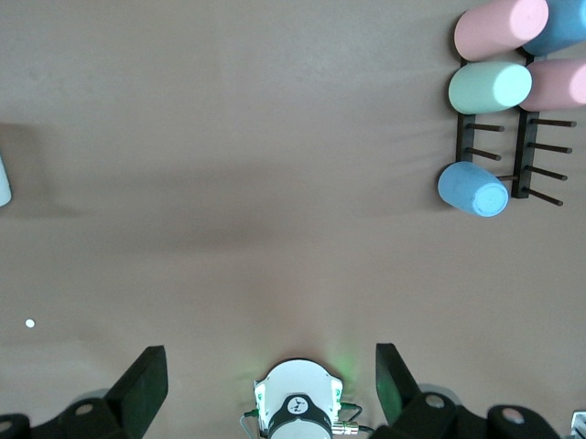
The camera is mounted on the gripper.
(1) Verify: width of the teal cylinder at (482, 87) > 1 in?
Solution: Yes.
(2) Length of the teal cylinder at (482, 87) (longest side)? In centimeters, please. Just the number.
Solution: 13
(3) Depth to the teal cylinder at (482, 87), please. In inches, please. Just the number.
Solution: 20
